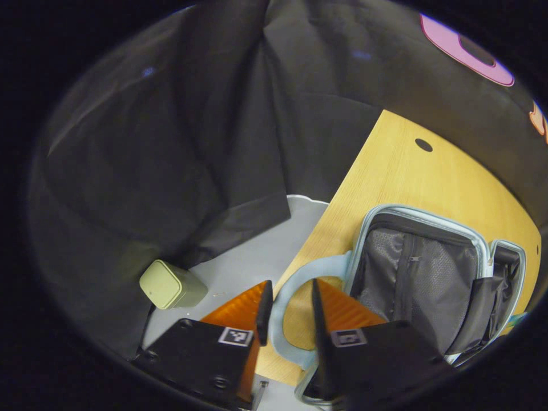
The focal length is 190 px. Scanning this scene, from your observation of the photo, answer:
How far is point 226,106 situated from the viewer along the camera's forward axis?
17.41 inches

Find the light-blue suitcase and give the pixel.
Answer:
(421,274)

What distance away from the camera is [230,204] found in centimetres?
76.5

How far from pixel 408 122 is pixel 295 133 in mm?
432

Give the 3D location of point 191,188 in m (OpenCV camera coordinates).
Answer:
(-0.273, -0.063, 0.558)

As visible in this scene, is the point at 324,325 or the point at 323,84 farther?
the point at 323,84

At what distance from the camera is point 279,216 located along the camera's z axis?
972mm

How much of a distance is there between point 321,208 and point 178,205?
78.0 cm

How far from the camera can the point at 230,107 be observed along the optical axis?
1.494 ft

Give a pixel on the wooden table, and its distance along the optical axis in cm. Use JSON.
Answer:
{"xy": [415, 182], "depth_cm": 25.9}

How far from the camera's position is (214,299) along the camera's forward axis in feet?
2.849

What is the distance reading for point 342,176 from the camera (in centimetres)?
81.3

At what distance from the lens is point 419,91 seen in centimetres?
29.3

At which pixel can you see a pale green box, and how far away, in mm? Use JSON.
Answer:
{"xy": [167, 283], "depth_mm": 660}

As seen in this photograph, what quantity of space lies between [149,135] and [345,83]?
576mm

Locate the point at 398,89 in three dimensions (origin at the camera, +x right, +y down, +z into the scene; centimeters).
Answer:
(35.2, -39.8, 34.0)

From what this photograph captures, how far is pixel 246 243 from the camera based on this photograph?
101.0cm

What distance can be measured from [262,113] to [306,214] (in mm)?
696

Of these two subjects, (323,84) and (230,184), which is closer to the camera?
(323,84)

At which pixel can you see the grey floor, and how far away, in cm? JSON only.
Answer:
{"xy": [250, 268], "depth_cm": 94.2}

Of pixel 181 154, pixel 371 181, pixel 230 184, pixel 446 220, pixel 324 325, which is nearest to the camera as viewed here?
pixel 324 325
